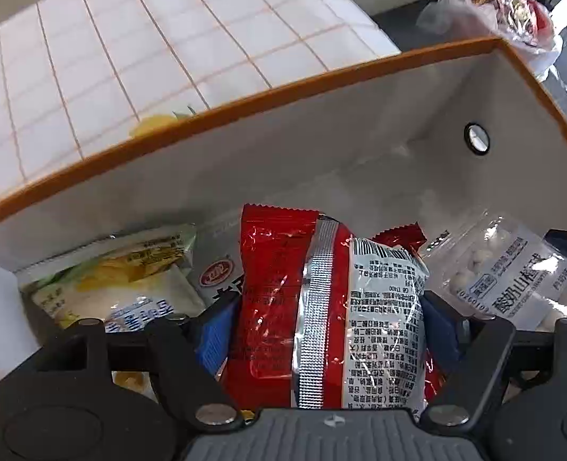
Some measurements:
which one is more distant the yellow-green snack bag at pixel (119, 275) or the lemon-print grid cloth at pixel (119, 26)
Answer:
lemon-print grid cloth
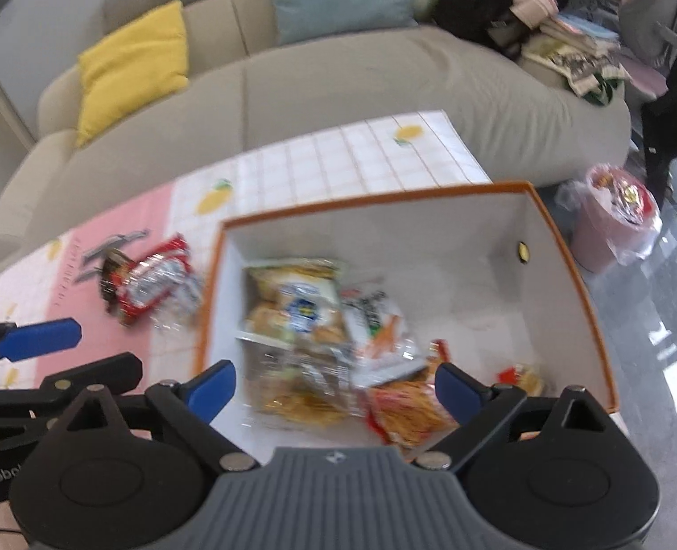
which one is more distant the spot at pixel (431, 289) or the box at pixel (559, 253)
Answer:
spot at pixel (431, 289)
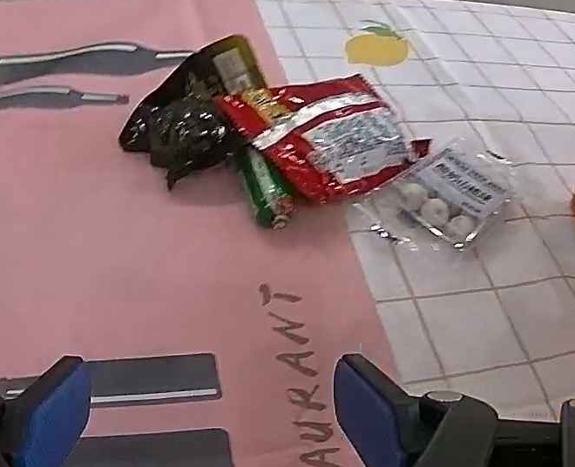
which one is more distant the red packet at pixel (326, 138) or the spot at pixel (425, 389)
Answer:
red packet at pixel (326, 138)
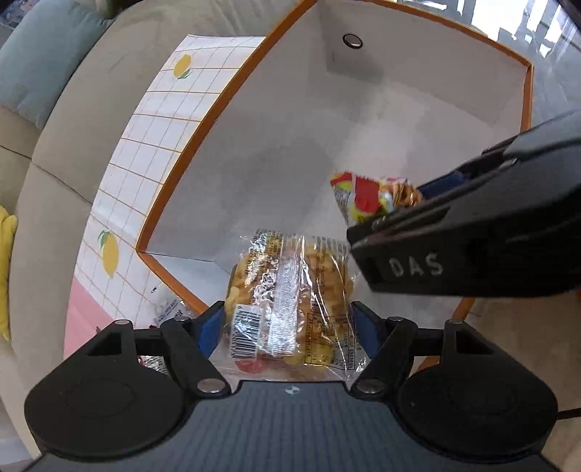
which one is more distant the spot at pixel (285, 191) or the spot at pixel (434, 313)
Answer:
spot at pixel (285, 191)
